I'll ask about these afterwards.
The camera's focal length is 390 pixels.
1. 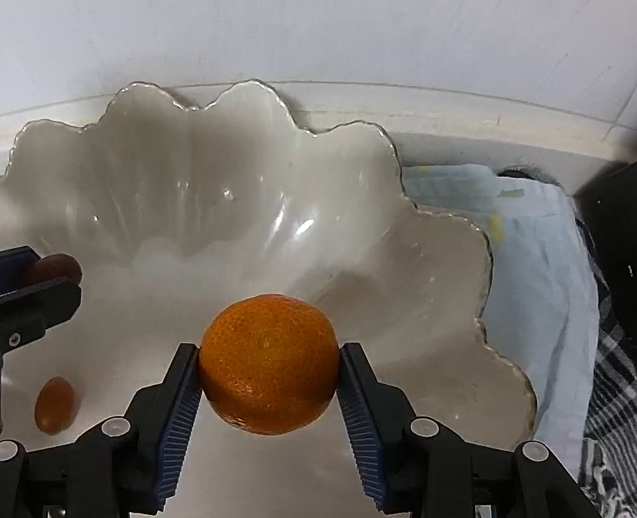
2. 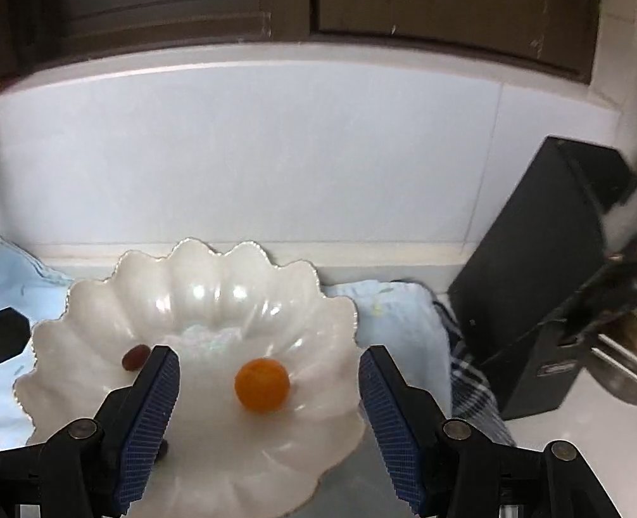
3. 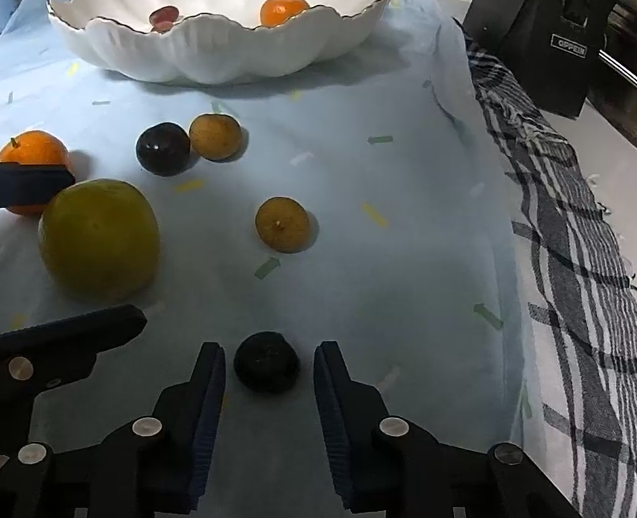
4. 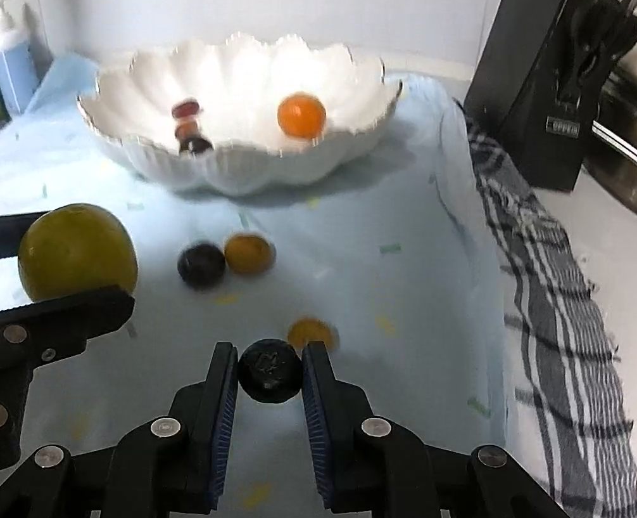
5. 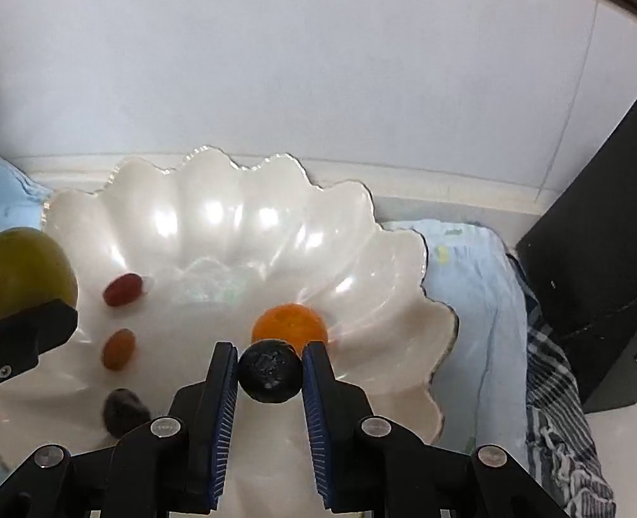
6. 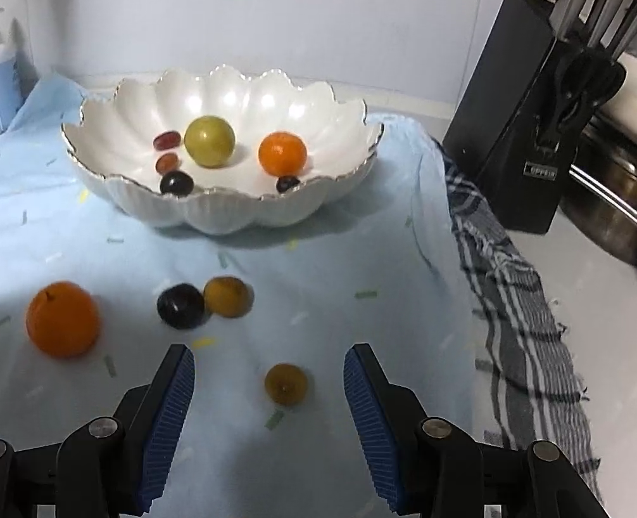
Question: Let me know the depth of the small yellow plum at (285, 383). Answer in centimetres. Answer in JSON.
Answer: {"answer_cm": 19}

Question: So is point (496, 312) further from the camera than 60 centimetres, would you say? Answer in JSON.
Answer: {"answer": false}

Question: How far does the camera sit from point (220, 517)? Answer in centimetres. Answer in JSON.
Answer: {"answer_cm": 14}

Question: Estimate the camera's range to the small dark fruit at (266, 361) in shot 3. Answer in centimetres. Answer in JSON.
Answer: {"answer_cm": 12}

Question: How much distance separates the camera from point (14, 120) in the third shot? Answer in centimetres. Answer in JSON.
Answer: {"answer_cm": 21}

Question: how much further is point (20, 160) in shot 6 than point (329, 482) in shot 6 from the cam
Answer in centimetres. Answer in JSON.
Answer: {"answer_cm": 17}

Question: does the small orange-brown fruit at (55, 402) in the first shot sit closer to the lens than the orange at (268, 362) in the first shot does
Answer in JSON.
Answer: {"answer": false}

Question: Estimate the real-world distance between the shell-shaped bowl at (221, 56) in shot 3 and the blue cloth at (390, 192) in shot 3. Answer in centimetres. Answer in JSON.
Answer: {"answer_cm": 12}

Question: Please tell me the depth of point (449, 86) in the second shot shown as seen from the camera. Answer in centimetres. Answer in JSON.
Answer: {"answer_cm": 31}

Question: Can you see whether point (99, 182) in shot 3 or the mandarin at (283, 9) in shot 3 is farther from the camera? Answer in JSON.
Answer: {"answer": "mandarin at (283, 9) in shot 3"}

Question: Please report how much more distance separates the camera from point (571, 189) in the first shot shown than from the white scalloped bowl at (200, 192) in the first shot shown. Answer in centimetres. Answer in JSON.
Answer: {"answer_cm": 4}

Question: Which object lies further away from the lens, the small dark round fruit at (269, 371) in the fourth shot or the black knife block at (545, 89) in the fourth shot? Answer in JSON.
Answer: {"answer": "black knife block"}

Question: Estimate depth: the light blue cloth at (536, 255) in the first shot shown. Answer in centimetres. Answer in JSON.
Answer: {"answer_cm": 18}

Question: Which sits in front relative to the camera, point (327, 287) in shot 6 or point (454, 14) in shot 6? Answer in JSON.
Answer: {"answer": "point (327, 287) in shot 6"}

